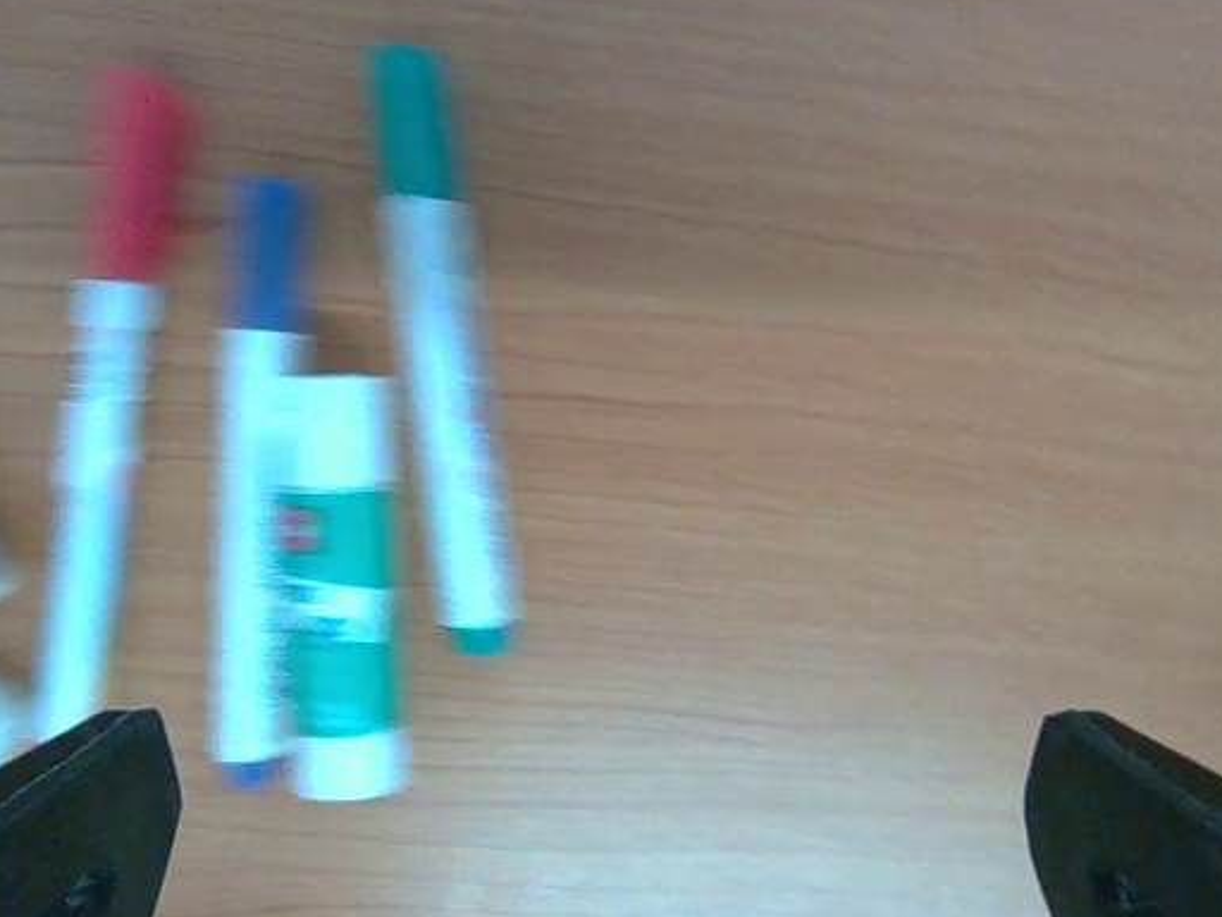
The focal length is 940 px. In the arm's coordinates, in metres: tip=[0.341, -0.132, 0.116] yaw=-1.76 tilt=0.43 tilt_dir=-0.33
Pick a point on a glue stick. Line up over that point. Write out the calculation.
Glue stick: pixel (344, 598)
Spot straight below the gripper: (570, 587)
Offset right in the image ≈ -0.045 m
Offset up in the image ≈ 0.002 m
Image right, in the arm's axes = (cos(yaw), sin(yaw)) = (cos(-1.76), sin(-1.76)) = (-0.188, -0.982)
Image up, in the arm's axes = (-sin(yaw), cos(yaw)) = (0.982, -0.188)
Move = offset right · image right + offset up · image up = -0.045 · (-0.188, -0.982) + 0.002 · (0.982, -0.188) = (0.010, 0.044) m
New position = tip + move = (0.341, -0.132) + (0.010, 0.044) = (0.351, -0.088) m
Length of the move = √(0.010² + 0.044²) = 0.045 m
Lined up already (within 0.02 m)? 0.045 ≥ 0.02, so no
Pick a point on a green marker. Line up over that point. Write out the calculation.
Green marker: pixel (440, 366)
Spot straight below the gripper: (570, 587)
Offset right in the image ≈ -0.027 m
Offset up in the image ≈ 0.047 m
Image right, in the arm's axes = (cos(yaw), sin(yaw)) = (cos(-1.76), sin(-1.76)) = (-0.188, -0.982)
Image up, in the arm's axes = (-sin(yaw), cos(yaw)) = (0.982, -0.188)
Move = offset right · image right + offset up · image up = -0.027 · (-0.188, -0.982) + 0.047 · (0.982, -0.188) = (0.051, 0.018) m
New position = tip + move = (0.341, -0.132) + (0.051, 0.018) = (0.392, -0.114) m
Length of the move = √(0.051² + 0.018²) = 0.054 m
Lined up already (within 0.02 m)? 0.054 ≥ 0.02, so no
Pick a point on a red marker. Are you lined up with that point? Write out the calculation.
Red marker: pixel (110, 404)
Spot straight below the gripper: (570, 587)
Offset right in the image ≈ -0.093 m
Offset up in the image ≈ 0.039 m
Image right, in the arm's axes = (cos(yaw), sin(yaw)) = (cos(-1.76), sin(-1.76)) = (-0.188, -0.982)
Image up, in the arm's axes = (-sin(yaw), cos(yaw)) = (0.982, -0.188)
Move = offset right · image right + offset up · image up = -0.093 · (-0.188, -0.982) + 0.039 · (0.982, -0.188) = (0.056, 0.084) m
New position = tip + move = (0.341, -0.132) + (0.056, 0.084) = (0.397, -0.048) m
Length of the move = √(0.056² + 0.084²) = 0.101 m
Lined up (within 0.02 m)? 0.101 ≥ 0.02, so no
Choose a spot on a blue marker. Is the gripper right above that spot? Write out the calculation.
Blue marker: pixel (258, 431)
Spot straight below the gripper: (570, 587)
Offset right in the image ≈ -0.063 m
Offset up in the image ≈ 0.034 m
Image right, in the arm's axes = (cos(yaw), sin(yaw)) = (cos(-1.76), sin(-1.76)) = (-0.188, -0.982)
Image up, in the arm's axes = (-sin(yaw), cos(yaw)) = (0.982, -0.188)
Move = offset right · image right + offset up · image up = -0.063 · (-0.188, -0.982) + 0.034 · (0.982, -0.188) = (0.045, 0.055) m
New position = tip + move = (0.341, -0.132) + (0.045, 0.055) = (0.386, -0.077) m
Length of the move = √(0.045² + 0.055²) = 0.071 m
Lined up (within 0.02 m)? 0.071 ≥ 0.02, so no
